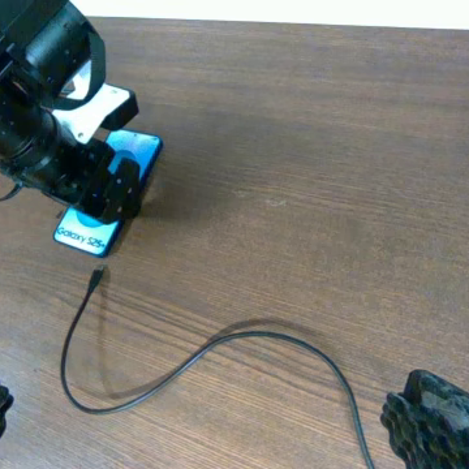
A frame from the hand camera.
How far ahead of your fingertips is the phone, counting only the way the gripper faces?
Projected onto the approach axis, the distance from the fingertips to the phone comes to 356 mm.
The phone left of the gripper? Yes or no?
Yes
